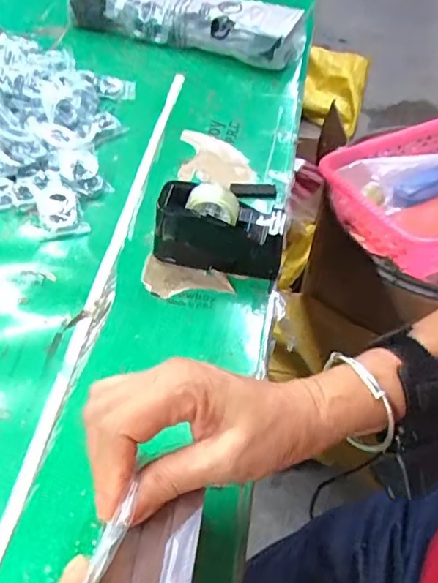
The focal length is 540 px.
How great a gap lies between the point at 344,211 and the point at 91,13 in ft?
1.439

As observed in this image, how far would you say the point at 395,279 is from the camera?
0.718 m

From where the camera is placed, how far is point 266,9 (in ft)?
2.213

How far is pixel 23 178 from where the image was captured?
53.5cm

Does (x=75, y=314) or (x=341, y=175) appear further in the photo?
(x=341, y=175)

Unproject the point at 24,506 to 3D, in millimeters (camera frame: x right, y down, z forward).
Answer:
(-131, 145, 365)

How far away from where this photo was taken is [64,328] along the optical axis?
448 mm

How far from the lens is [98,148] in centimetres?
56.8

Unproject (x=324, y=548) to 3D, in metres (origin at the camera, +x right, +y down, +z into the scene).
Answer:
(0.085, 0.208, 0.434)

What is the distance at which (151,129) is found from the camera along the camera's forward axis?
606 millimetres

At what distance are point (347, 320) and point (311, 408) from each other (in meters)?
0.522

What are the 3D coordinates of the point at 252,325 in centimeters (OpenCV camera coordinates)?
(2.9, 2.9, 45.8)

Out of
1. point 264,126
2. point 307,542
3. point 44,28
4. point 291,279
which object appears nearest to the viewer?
point 307,542

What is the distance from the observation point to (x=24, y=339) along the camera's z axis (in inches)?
17.43

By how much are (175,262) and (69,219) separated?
0.364 ft

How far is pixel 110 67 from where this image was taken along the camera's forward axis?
67.8 cm

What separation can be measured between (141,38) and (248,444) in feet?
1.972

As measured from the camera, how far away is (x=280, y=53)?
65.6cm

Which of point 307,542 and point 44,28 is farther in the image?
point 44,28

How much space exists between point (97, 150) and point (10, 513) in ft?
1.179

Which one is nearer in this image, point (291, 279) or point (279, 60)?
point (279, 60)

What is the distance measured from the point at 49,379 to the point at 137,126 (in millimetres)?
315

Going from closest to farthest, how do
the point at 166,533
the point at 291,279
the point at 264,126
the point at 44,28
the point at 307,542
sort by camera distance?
1. the point at 166,533
2. the point at 307,542
3. the point at 264,126
4. the point at 44,28
5. the point at 291,279
